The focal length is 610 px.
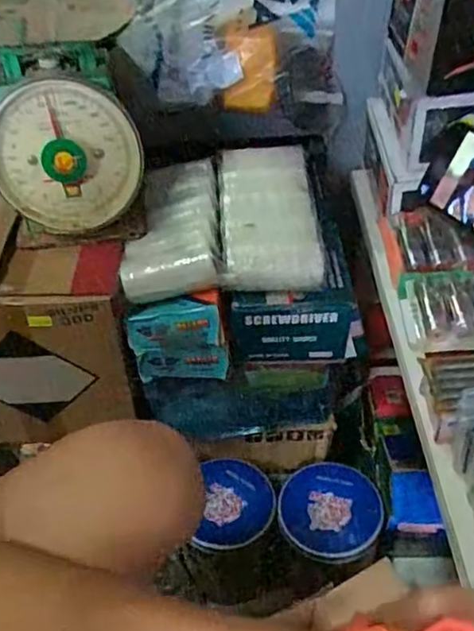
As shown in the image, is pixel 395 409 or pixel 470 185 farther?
pixel 395 409

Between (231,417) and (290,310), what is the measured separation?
0.524ft

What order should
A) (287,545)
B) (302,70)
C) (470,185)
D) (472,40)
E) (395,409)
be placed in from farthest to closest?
(395,409) > (302,70) > (287,545) > (470,185) > (472,40)

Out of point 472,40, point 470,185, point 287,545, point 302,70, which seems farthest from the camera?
point 302,70

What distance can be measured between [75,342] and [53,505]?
22.4 centimetres

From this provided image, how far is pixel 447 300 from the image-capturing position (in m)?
0.529

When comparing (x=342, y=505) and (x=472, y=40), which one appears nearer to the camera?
(x=472, y=40)

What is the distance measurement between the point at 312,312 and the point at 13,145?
1.041ft

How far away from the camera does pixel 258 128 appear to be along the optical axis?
2.509 ft

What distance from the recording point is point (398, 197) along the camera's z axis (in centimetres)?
62.5

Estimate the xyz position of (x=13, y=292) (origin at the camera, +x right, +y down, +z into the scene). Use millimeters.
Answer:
(-204, -19, 549)

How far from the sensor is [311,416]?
2.241 ft

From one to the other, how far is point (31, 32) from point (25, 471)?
37.9 cm

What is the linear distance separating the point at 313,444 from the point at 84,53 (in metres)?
0.478

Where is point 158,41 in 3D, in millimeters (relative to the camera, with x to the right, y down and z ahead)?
(-91, -313, 725)

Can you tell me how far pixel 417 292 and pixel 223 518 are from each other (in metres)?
0.330

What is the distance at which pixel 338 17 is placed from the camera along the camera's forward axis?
2.365ft

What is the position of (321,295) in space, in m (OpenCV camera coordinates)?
(0.081, -0.017, 0.588)

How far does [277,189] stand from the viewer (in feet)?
2.120

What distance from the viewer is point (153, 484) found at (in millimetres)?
394

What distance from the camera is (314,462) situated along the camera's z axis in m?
0.731

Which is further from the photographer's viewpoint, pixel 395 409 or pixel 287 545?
pixel 395 409

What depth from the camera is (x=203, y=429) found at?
67.8 cm
